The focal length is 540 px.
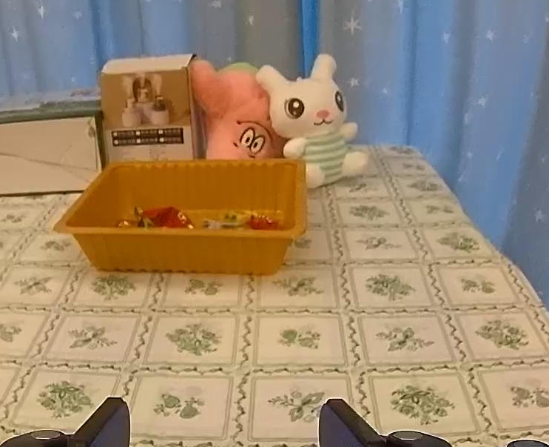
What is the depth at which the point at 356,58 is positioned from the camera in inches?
37.33

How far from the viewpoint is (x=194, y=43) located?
3.471 ft

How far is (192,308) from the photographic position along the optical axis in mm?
562

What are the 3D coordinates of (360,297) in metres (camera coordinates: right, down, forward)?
(0.091, 0.077, 0.577)

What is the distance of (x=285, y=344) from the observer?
0.509 meters

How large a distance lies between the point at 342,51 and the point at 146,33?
0.397 m

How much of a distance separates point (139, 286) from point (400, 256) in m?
0.305

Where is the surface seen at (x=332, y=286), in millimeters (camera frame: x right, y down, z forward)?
(63, 67, 595)

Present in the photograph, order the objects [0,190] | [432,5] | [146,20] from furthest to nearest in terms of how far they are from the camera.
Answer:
1. [146,20]
2. [432,5]
3. [0,190]

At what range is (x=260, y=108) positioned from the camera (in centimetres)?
81.8

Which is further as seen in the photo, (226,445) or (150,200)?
(150,200)

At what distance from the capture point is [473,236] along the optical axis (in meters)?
0.685

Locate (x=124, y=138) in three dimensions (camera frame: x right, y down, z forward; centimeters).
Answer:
(-22.5, -13.2, 81.5)

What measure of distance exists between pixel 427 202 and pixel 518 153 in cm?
37.4

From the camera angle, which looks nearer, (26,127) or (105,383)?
(105,383)

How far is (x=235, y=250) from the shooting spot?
1.918ft

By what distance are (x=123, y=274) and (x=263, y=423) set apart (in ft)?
0.907

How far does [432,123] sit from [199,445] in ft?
2.669

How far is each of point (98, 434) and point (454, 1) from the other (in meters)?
1.006

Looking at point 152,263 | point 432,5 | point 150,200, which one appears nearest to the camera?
point 152,263

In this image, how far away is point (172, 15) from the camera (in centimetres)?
103.7

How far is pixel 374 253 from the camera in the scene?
65.4cm

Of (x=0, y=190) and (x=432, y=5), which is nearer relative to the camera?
(x=0, y=190)
